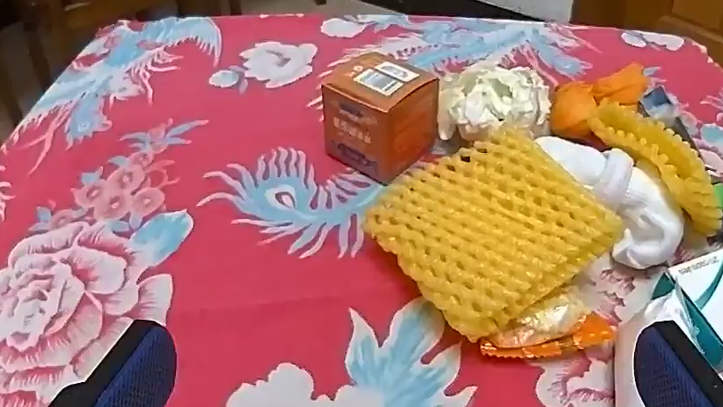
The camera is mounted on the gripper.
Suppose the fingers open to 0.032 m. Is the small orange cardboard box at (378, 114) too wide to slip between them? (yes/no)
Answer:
yes
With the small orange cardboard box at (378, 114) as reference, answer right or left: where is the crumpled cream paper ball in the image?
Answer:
right
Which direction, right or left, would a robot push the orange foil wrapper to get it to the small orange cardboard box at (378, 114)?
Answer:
left
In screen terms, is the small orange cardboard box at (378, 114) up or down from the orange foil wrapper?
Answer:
up
